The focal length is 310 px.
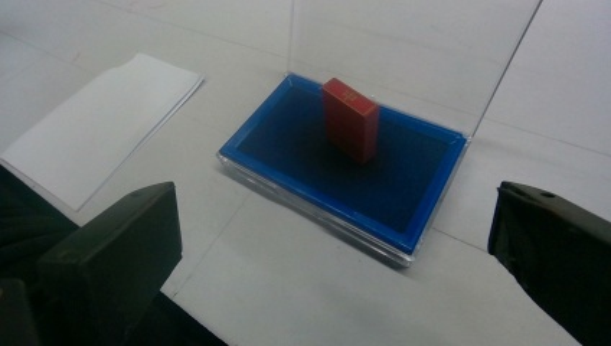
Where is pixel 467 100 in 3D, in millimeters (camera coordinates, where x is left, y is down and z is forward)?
(-113, -50, 217)

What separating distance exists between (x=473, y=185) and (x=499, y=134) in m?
0.045

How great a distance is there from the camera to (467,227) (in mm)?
175

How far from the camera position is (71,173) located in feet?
0.766

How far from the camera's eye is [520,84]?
22.4 centimetres

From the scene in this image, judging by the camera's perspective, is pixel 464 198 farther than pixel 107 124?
No

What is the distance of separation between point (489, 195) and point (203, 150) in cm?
19.0

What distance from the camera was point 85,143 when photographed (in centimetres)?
24.9

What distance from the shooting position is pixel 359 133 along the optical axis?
0.549 ft

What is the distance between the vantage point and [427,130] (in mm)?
193

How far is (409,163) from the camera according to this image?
0.184 meters

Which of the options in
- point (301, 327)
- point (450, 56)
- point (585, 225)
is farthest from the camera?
point (450, 56)

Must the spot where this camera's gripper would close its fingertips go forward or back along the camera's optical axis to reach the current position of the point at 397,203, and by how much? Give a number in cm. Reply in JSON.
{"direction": "forward", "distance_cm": 5.9}

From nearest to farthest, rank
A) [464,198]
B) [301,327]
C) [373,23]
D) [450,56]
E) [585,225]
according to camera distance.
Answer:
1. [585,225]
2. [301,327]
3. [464,198]
4. [450,56]
5. [373,23]

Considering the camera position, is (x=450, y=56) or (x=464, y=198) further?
(x=450, y=56)

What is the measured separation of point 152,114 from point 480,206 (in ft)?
0.817

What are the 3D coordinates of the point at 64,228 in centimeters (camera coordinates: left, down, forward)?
(16.6, 3.9, 21.4)

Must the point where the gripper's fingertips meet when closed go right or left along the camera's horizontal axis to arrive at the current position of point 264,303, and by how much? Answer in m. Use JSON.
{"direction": "left", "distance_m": 0.031}

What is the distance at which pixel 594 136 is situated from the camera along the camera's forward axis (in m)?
0.195

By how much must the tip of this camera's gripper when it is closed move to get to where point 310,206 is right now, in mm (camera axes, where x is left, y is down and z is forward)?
(6, 14, 71)

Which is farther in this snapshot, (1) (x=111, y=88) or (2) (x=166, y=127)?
(1) (x=111, y=88)

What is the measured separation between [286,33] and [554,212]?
275 millimetres

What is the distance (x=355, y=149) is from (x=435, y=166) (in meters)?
0.048

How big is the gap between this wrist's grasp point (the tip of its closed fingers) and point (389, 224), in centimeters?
6.7

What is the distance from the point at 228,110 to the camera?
0.813 feet

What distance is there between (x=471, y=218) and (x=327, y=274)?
8.8 centimetres

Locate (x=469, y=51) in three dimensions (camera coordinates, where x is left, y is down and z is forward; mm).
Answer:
(-108, -80, 204)
